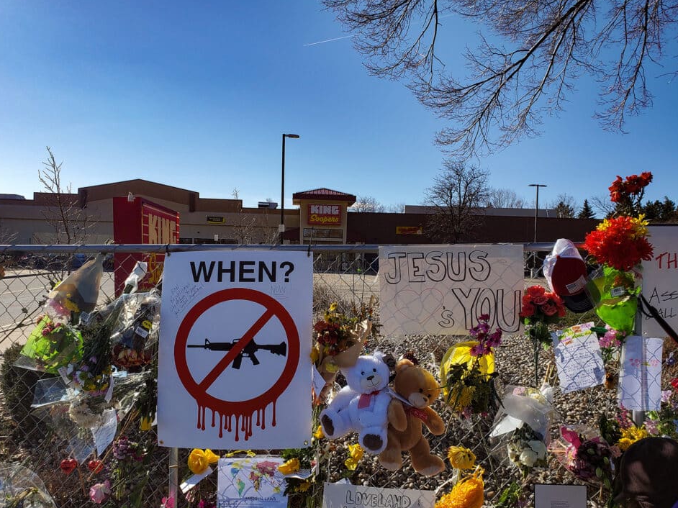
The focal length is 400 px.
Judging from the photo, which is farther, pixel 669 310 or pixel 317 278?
pixel 317 278

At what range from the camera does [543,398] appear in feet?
6.13

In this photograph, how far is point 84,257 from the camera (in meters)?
2.71

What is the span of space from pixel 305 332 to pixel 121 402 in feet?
3.32

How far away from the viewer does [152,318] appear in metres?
2.07

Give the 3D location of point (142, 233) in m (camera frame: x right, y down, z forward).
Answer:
(-2.06, -0.21, 4.21)

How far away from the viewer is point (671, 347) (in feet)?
15.8

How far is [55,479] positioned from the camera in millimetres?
3048

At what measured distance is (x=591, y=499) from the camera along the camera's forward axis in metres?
2.91

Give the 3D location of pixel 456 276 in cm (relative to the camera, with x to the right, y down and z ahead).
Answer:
(59, 11, 202)

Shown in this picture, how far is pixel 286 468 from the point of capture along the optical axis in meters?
2.14

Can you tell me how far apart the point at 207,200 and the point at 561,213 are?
38312 millimetres

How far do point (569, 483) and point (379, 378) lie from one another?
233 centimetres

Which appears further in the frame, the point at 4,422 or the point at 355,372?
the point at 4,422

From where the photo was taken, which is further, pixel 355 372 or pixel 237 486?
pixel 237 486

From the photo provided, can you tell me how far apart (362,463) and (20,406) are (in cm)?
303

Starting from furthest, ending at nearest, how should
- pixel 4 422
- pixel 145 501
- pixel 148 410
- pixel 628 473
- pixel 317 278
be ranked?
pixel 317 278 → pixel 4 422 → pixel 145 501 → pixel 148 410 → pixel 628 473

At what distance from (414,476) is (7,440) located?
11.4 ft

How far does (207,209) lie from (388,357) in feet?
114

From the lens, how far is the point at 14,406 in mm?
3442

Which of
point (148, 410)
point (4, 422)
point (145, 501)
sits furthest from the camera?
point (4, 422)

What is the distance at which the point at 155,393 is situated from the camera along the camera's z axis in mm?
1998

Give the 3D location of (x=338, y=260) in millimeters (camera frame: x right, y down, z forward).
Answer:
(-3, 55, 3123)
